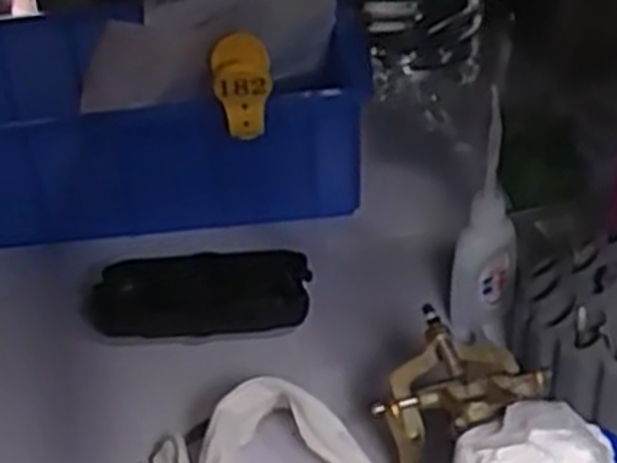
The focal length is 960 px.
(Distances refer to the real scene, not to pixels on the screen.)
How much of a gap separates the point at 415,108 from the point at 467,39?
60 millimetres

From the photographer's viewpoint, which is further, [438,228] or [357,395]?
[438,228]

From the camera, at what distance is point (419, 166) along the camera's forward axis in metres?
0.652

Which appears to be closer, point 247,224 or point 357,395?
point 357,395

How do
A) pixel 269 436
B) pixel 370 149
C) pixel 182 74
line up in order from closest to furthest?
pixel 269 436 → pixel 182 74 → pixel 370 149

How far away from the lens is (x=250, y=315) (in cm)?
50.1

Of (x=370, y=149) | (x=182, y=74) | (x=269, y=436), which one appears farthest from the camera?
(x=370, y=149)

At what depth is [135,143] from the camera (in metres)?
0.560

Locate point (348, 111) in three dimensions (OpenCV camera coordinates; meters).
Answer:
(0.023, -0.069, 0.566)

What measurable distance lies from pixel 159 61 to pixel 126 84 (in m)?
0.023

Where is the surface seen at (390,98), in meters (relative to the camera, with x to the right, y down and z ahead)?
(0.060, -0.099, 0.737)

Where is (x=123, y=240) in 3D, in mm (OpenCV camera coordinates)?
(-115, 5, 594)

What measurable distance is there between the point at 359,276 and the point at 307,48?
176 mm

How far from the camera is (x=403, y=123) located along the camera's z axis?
0.713m

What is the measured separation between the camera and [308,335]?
0.497 m

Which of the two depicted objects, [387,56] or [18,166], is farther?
[387,56]

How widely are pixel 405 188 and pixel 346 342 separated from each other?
0.164 m

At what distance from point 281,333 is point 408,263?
9.1 cm

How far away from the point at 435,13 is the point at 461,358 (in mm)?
368

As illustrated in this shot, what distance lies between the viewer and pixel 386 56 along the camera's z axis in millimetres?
722

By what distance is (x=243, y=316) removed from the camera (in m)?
0.501

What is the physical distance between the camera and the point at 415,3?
69.9 cm

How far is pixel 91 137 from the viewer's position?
55.6 cm
